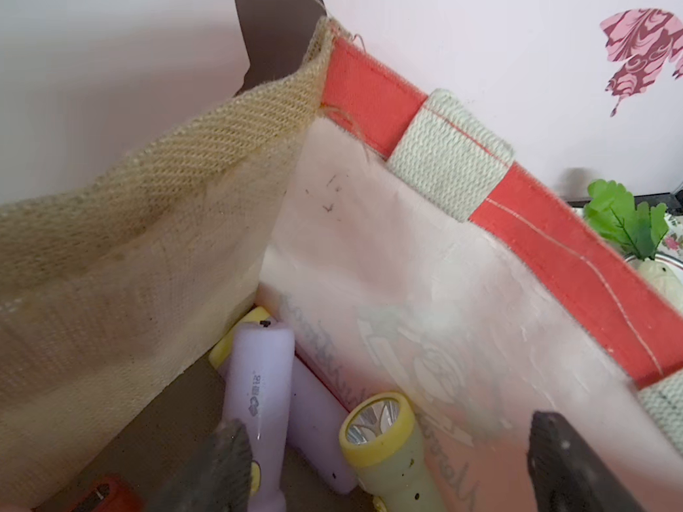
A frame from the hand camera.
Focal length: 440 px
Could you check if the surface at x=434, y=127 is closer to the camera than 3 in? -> no
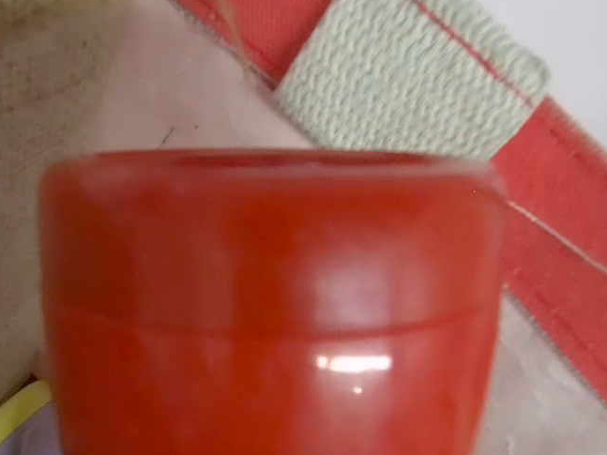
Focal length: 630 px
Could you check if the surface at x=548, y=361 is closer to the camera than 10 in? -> yes
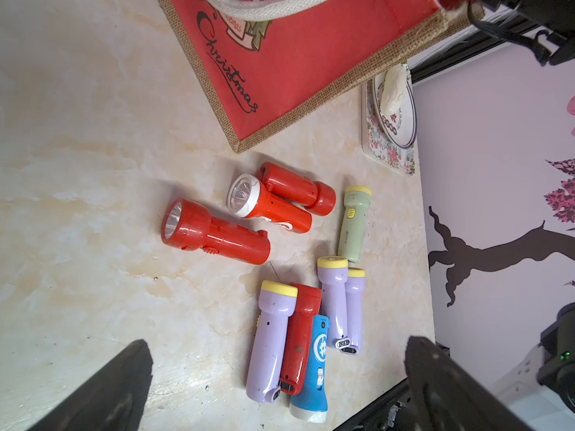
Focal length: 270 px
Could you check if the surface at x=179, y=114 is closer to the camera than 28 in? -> yes
